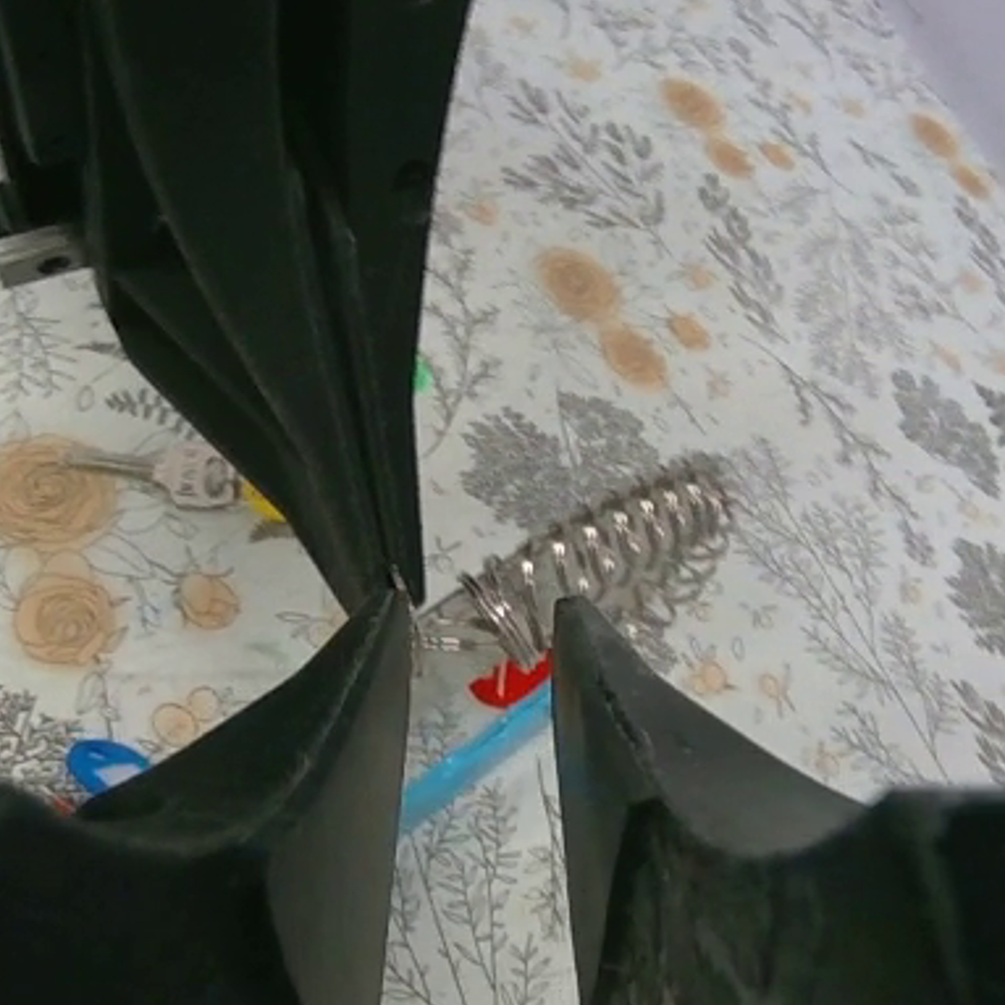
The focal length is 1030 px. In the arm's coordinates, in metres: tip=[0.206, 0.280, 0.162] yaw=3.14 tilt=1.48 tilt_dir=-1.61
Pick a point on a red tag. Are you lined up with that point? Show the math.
Red tag: at (484, 688)
Going straight down, the gripper lands at: (260, 876)
Offset right in the image ≈ 0.062 m
Offset up in the image ≈ 0.062 m
Image right, in the arm's axes = (cos(yaw), sin(yaw)) = (cos(3.14), sin(3.14)) = (-1.000, 0.002)
Image up, in the arm's axes = (-sin(yaw), cos(yaw)) = (-0.002, -1.000)
Move = offset right × image right + offset up × image up = 0.062 × (-1.000, 0.002) + 0.062 × (-0.002, -1.000) = (-0.062, -0.062) m
New position = tip + move = (0.206, 0.280) + (-0.062, -0.062) = (0.144, 0.218) m
Distance to move = √((-0.062)² + (-0.062)²) = 0.088 m
Lined up (within 0.02 m)? 0.088 ≥ 0.02, so no
